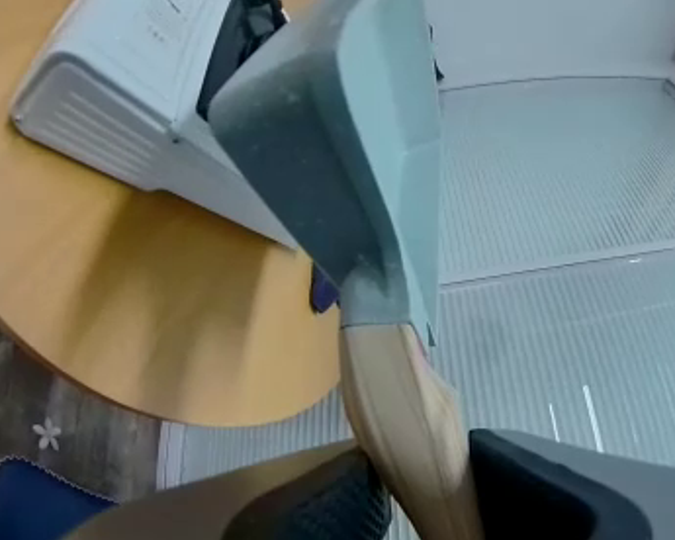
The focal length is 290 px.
Which one is more distant from the lens: point (274, 421) or point (490, 276)? Answer in a sentence.
=> Point (490, 276), it's more distant.
Depth comparison between point (259, 296) and point (492, 18): which is farther? Answer in a sentence.
=> Point (492, 18) lies farther out.
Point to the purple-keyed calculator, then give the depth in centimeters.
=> There isn't a purple-keyed calculator in this view.
